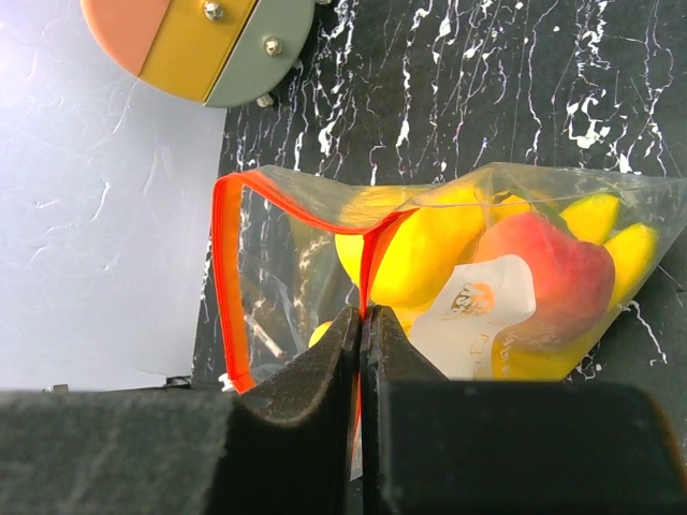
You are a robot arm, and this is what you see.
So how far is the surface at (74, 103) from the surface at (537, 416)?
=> 766 millimetres
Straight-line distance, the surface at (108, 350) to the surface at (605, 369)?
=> 671 millimetres
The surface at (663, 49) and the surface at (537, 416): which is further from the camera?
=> the surface at (663, 49)
